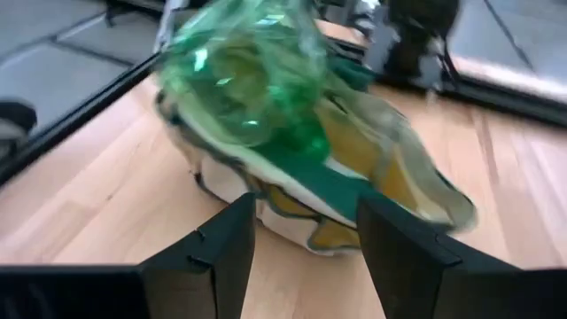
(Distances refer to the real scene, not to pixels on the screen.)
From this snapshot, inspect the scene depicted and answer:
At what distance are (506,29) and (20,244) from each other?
4.135 m

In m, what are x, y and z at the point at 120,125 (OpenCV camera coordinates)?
(-0.187, -0.038, 0.328)

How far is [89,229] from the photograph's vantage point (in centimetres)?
24.0

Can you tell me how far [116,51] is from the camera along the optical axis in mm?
1942

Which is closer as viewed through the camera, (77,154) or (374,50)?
(77,154)

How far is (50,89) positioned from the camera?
5.236 ft

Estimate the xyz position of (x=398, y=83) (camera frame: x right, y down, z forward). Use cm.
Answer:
(18.2, -11.8, 45.3)

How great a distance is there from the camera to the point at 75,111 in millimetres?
330

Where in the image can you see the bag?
(355, 191)

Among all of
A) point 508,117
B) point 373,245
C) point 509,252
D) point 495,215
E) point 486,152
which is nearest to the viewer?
point 373,245

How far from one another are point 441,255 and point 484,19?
165.61 inches

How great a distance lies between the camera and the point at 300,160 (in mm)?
161

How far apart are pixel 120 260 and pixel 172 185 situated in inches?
3.15

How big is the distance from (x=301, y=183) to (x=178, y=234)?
148 mm

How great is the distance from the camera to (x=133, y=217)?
0.252 metres

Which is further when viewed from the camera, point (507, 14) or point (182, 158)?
point (507, 14)

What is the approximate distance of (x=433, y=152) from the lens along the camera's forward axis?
0.367 meters

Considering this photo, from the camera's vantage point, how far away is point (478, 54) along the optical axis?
2.558 m
